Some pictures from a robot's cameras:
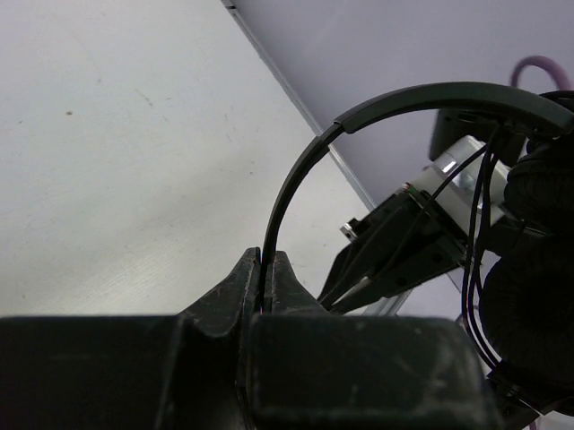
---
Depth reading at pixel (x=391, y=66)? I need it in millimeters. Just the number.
620
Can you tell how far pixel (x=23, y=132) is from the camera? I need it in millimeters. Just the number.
420
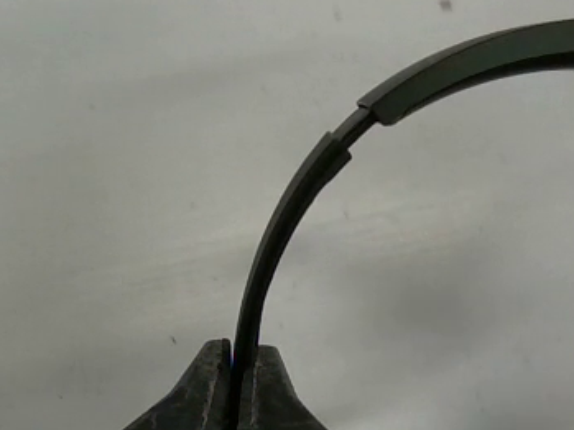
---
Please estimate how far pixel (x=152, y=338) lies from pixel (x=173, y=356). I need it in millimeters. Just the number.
13
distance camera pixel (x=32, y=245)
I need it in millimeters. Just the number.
288
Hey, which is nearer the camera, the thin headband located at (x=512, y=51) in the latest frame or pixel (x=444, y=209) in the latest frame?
thin headband located at (x=512, y=51) in the latest frame
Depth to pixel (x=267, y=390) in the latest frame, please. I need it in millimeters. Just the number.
110
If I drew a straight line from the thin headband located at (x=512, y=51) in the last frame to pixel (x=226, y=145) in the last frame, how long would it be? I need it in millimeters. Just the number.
203
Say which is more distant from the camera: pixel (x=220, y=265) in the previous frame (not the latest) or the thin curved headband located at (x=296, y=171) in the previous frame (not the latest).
pixel (x=220, y=265) in the previous frame (not the latest)
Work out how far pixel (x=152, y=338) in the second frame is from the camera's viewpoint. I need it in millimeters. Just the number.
288
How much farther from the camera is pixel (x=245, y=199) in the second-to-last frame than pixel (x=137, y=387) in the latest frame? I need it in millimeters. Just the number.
271
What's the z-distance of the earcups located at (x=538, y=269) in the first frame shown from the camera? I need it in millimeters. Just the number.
159
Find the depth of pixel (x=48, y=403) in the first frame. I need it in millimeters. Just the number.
29
